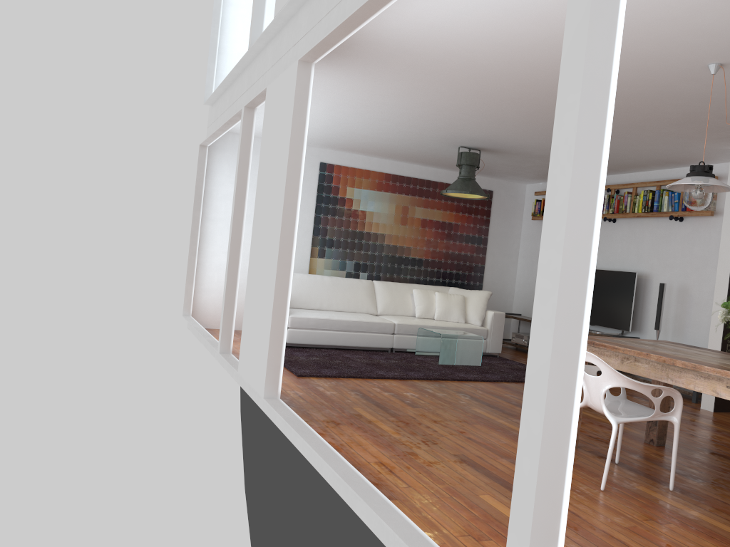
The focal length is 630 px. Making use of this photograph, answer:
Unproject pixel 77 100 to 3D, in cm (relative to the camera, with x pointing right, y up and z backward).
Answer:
(-372, 224, -817)

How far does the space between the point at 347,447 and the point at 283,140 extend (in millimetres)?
1932

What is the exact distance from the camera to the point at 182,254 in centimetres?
930

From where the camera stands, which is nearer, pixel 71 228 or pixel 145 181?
pixel 71 228

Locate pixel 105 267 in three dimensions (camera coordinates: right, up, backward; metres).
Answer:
(-3.52, 0.08, -8.59)

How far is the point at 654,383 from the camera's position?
448 centimetres

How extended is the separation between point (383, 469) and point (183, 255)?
6.72 metres

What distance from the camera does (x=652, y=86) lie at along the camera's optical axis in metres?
4.43

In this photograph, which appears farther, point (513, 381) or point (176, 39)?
point (176, 39)

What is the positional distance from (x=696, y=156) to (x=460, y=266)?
3685 mm

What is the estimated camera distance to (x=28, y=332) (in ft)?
25.1

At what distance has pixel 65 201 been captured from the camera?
8.22 meters

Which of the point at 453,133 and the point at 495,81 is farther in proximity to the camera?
the point at 453,133

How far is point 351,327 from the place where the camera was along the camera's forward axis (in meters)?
7.25

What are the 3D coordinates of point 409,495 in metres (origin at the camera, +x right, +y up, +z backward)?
(0.21, -1.05, -2.99)

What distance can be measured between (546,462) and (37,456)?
7.16m

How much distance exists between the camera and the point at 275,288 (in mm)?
3892

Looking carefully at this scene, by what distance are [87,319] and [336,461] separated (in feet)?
21.2

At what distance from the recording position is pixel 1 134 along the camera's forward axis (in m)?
7.54

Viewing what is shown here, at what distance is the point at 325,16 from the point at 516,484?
3.05 metres

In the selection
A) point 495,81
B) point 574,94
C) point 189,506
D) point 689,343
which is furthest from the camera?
point 189,506

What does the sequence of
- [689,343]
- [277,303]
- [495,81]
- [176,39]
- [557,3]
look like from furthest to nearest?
[176,39] → [689,343] → [495,81] → [277,303] → [557,3]

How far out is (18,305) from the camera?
25.1 ft
